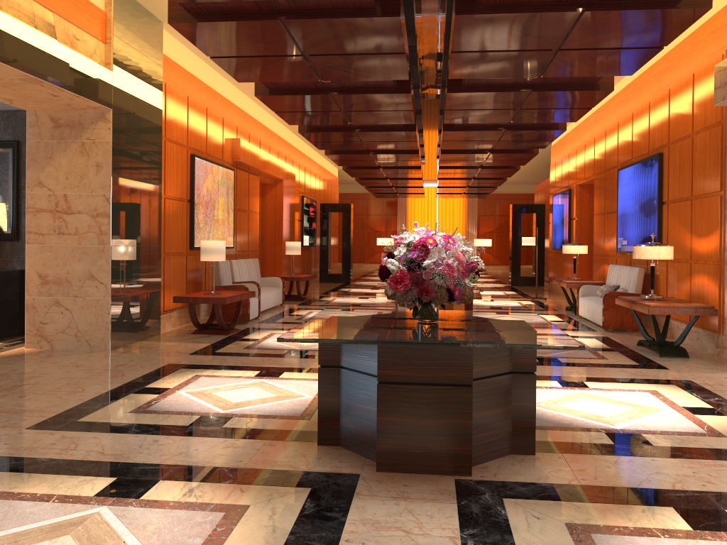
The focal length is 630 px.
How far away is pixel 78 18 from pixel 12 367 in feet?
11.8

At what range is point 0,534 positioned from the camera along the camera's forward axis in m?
2.68

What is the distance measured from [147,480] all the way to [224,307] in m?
6.33

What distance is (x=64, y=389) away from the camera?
526 centimetres

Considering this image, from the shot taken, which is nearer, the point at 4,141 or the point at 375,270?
the point at 4,141

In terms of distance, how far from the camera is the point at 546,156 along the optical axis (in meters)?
20.7

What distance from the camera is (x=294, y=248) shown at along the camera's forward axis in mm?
13405

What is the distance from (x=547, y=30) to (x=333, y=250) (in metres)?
18.1

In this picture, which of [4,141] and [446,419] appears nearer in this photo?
[446,419]

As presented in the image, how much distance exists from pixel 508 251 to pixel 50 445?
28.1 metres

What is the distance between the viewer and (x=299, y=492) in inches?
124

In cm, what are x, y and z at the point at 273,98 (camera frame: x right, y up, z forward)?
(-126, 210, 885)

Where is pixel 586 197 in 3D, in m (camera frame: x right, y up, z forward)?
(5.04, 1.12, 14.21)

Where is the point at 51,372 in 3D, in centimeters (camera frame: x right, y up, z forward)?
(-296, -118, 596)

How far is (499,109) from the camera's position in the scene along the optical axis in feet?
31.0

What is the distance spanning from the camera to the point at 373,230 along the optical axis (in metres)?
31.2

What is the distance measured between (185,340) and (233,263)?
119 inches

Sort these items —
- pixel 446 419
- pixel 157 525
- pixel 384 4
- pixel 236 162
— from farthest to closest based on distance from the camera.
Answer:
pixel 236 162, pixel 384 4, pixel 446 419, pixel 157 525

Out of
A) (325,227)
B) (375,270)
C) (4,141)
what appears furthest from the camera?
(375,270)

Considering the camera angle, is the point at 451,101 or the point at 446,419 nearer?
the point at 446,419

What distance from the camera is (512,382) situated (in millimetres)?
3756

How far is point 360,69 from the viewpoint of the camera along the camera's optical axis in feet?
24.1

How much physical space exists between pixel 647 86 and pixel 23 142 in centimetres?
904
